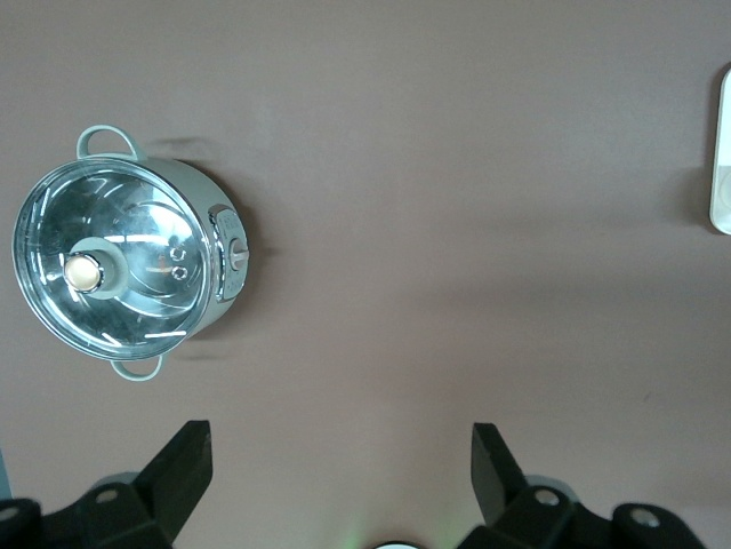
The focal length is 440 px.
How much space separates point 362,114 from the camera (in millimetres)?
590

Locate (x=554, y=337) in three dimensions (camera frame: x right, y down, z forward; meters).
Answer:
(0.269, 0.085, 0.640)

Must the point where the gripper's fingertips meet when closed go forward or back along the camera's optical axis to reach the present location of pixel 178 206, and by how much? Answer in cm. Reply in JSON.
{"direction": "forward", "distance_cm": 33.3}

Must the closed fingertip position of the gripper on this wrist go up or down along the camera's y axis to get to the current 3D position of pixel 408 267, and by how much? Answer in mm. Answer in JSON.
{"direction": "up", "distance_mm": 80}

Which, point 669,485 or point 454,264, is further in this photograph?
point 669,485

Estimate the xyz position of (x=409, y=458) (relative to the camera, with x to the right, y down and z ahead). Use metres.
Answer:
(0.063, 0.280, 0.694)

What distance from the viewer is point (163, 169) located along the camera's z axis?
0.519m

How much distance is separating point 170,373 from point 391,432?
35.5cm

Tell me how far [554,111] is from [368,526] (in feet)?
2.259

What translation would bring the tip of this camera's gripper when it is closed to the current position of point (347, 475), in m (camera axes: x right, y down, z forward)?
(-0.024, 0.251, 0.542)

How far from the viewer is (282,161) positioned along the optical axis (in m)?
0.609

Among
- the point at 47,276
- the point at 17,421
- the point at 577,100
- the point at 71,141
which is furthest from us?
the point at 17,421

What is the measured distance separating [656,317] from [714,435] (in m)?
0.212

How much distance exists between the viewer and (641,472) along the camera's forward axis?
67.7 cm

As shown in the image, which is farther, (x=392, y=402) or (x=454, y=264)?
(x=392, y=402)

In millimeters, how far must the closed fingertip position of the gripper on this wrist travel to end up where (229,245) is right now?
418

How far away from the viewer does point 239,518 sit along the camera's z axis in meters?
0.736

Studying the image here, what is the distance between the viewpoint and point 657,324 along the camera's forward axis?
62.8 cm

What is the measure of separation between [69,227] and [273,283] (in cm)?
26.1

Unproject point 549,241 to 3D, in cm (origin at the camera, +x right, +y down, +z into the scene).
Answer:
(25.1, -5.2, 61.2)

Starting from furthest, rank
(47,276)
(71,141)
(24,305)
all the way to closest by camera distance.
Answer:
1. (24,305)
2. (71,141)
3. (47,276)

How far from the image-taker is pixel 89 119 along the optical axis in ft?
2.004

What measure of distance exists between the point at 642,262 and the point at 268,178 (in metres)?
0.532

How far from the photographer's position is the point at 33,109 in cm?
61.2

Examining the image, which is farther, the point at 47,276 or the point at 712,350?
the point at 712,350

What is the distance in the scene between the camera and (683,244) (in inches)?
23.74

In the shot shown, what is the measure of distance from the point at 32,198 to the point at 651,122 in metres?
0.762
